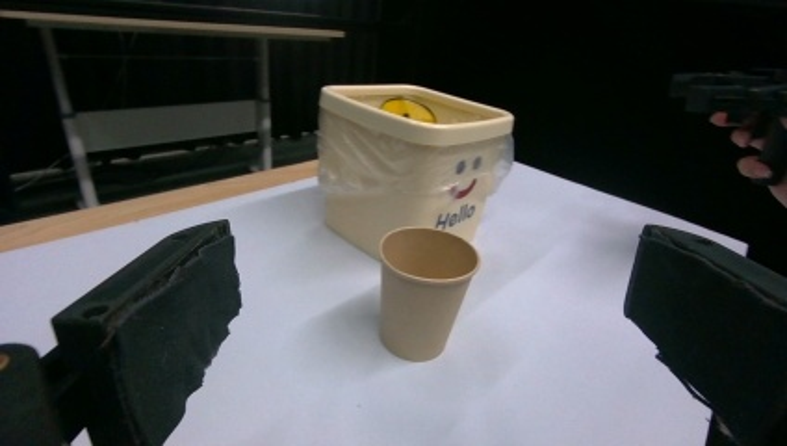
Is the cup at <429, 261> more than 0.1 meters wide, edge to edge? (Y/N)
N
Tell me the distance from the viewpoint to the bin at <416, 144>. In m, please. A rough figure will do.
0.34 meters
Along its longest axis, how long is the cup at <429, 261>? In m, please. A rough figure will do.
0.10 meters
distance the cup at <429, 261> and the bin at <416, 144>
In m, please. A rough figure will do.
0.10 meters
